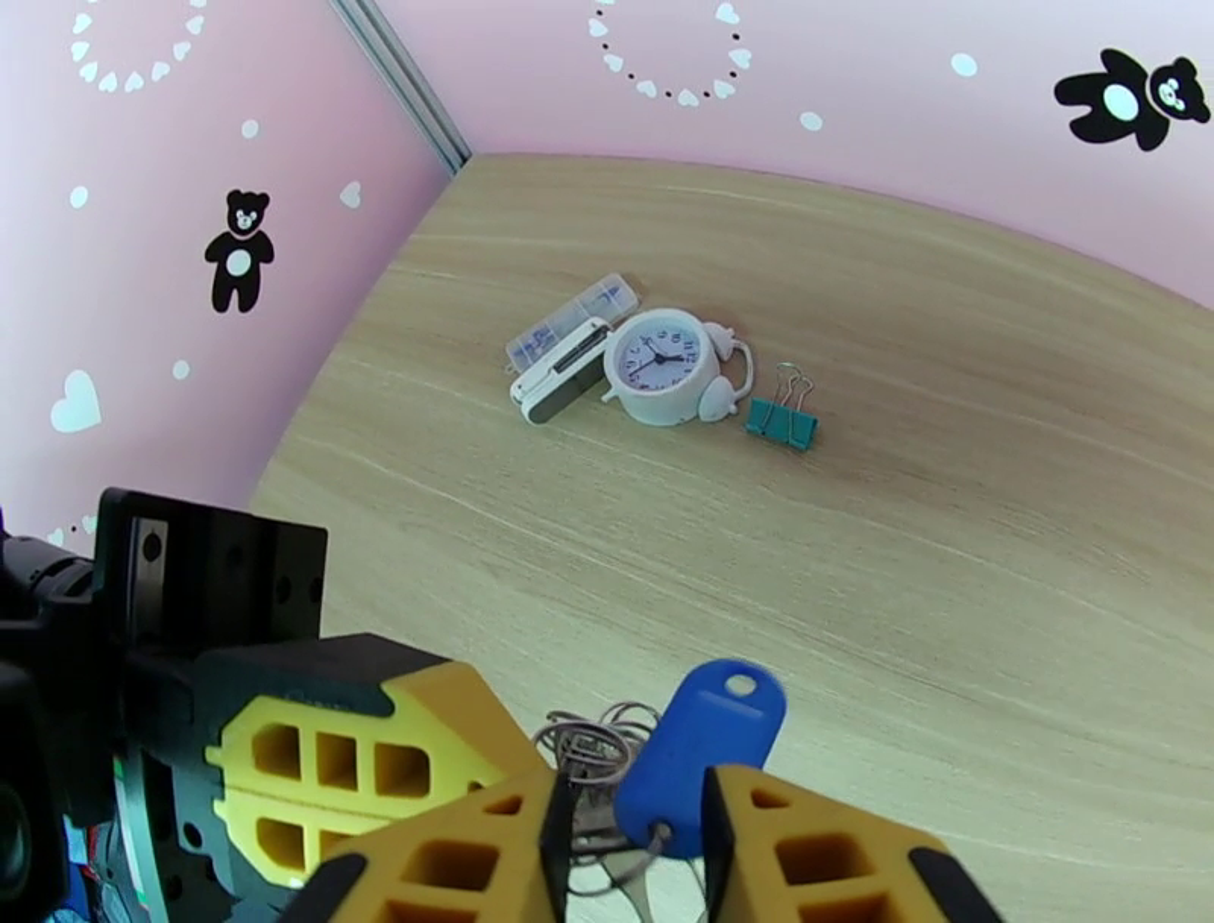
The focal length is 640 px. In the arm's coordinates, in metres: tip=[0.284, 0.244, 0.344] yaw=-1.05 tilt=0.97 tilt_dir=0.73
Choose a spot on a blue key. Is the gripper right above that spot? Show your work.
Blue key: pixel (701, 741)
Going straight down, the gripper lands at: (660, 793)
Gap right in the image ≈ 0.006 m
Gap up in the image ≈ 0.009 m
Image right, in the arm's axes = (cos(yaw), sin(yaw)) = (cos(-1.05), sin(-1.05)) = (0.498, -0.867)
Image up, in the arm's axes = (-sin(yaw), cos(yaw)) = (0.867, 0.498)
Move = gap right × image right + gap up × image up = 0.006 × (0.498, -0.867) + 0.009 × (0.867, 0.498) = (0.011, -0.001) m
New position = tip + move = (0.284, 0.244) + (0.011, -0.001) = (0.295, 0.243) m
Length of the move = √(0.011² + (-0.001)²) = 0.011 m
Lined up (within 0.02 m)? 0.011 < 0.02, so yes
